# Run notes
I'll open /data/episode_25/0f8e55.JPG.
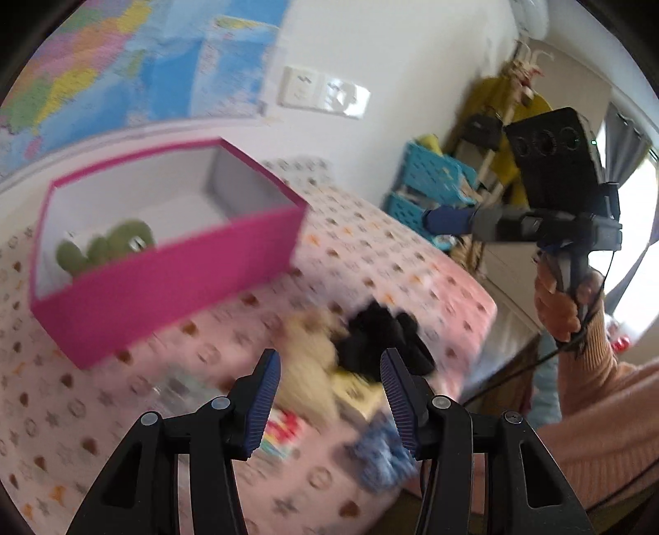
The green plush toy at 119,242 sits 19.6 cm from the camera.
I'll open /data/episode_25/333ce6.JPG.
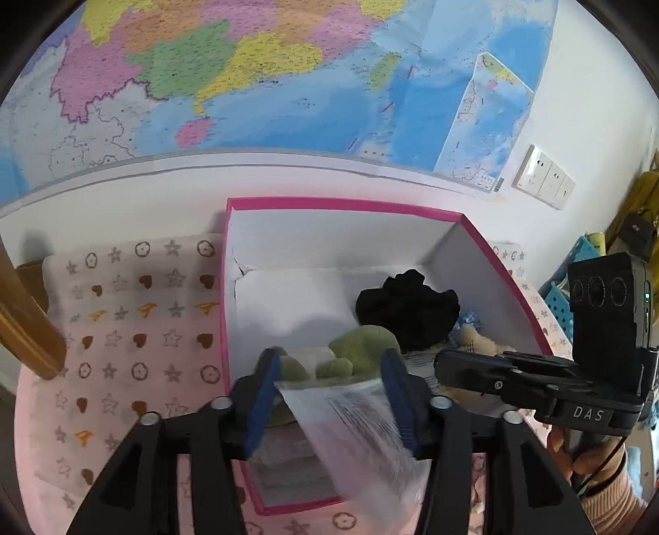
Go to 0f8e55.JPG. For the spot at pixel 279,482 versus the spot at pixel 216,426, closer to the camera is the spot at pixel 216,426.
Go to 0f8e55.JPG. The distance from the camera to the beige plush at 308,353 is 20.2 cm.
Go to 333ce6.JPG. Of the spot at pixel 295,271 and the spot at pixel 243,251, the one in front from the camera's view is the spot at pixel 243,251.
